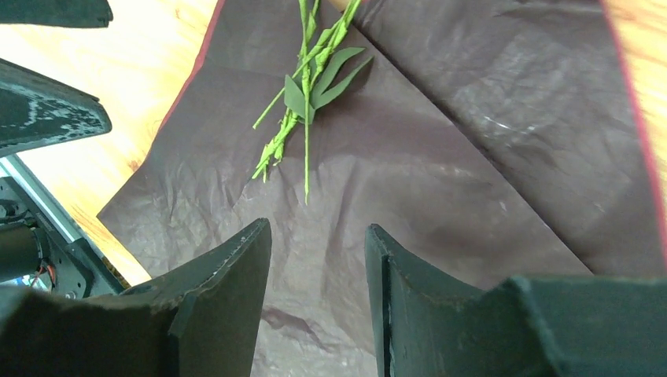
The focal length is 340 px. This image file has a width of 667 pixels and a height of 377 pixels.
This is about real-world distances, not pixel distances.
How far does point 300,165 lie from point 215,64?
0.334 feet

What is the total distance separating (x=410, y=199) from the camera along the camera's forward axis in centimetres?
19.5

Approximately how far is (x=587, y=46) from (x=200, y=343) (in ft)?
0.62

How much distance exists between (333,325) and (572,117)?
0.18m

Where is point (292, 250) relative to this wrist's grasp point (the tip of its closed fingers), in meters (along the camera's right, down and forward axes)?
(-0.021, 0.027, 0.088)

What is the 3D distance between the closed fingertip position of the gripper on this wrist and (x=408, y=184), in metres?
0.07

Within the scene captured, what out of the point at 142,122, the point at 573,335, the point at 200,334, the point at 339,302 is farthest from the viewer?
the point at 142,122

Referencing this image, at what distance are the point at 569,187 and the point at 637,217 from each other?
2.8 cm

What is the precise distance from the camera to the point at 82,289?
0.36 meters

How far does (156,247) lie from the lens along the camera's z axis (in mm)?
305

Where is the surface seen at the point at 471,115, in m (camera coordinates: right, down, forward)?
(0.073, -0.037, 0.173)

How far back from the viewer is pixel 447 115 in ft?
0.59

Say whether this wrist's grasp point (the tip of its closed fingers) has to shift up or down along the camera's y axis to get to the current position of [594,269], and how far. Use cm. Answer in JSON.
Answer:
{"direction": "down", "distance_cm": 2.1}

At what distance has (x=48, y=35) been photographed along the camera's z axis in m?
0.34

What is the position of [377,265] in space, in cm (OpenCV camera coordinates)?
(1.5, 2.4, 10.4)

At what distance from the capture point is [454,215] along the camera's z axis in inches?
7.27

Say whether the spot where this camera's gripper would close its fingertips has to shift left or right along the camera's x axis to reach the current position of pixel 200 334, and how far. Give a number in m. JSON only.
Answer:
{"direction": "left", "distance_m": 0.022}

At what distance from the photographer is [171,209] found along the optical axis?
0.948 feet

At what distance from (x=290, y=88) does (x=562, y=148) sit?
14.4 cm

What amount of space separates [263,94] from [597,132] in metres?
0.19

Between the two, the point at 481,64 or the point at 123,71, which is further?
the point at 123,71

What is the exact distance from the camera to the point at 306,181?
224 mm

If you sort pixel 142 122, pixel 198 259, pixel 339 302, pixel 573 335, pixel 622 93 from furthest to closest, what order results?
1. pixel 142 122
2. pixel 339 302
3. pixel 622 93
4. pixel 198 259
5. pixel 573 335

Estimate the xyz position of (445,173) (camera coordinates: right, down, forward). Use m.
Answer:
(0.063, -0.007, 0.184)

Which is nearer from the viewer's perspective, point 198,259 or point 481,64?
point 198,259

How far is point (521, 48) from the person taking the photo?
0.524ft

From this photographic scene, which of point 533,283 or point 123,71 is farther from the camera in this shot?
point 123,71
